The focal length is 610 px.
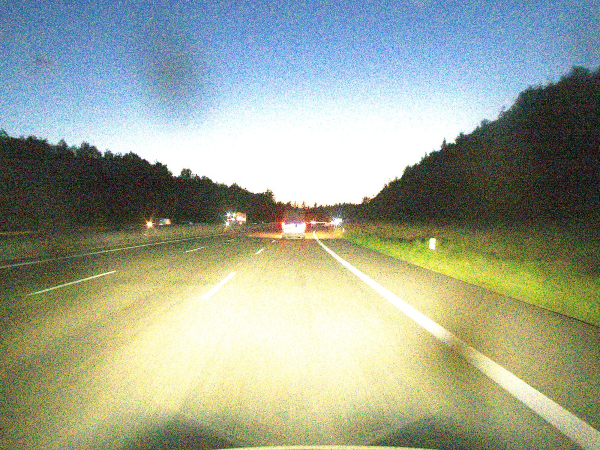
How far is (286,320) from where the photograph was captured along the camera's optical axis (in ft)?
31.7

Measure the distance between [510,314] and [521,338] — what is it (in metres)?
2.41

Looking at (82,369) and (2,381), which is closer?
(2,381)

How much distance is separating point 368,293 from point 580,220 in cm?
1055

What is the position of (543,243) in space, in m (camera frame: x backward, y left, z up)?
(-20.93, -8.43, -0.60)

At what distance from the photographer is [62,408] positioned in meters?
5.02

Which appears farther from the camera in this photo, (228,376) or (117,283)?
(117,283)

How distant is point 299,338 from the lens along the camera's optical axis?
818 cm

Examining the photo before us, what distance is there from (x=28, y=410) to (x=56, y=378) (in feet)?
3.59

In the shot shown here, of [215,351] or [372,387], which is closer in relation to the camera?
[372,387]

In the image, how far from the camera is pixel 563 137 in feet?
122

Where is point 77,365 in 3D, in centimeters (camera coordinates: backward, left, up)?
(-647, 237, -143)

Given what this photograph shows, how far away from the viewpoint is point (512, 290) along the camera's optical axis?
1394 cm

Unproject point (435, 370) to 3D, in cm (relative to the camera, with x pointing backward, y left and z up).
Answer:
(-644, -144, -148)

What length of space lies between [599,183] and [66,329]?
68.5 ft

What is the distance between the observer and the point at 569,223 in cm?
2134

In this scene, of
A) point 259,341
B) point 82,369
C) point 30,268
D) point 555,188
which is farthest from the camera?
point 555,188

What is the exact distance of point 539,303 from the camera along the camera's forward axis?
12288mm

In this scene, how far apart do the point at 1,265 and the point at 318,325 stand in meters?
14.8

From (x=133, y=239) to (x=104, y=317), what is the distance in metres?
30.1

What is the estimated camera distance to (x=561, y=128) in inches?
1615

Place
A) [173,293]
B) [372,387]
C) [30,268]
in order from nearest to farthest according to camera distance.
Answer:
[372,387] → [173,293] → [30,268]

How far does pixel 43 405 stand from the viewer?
5.02 metres
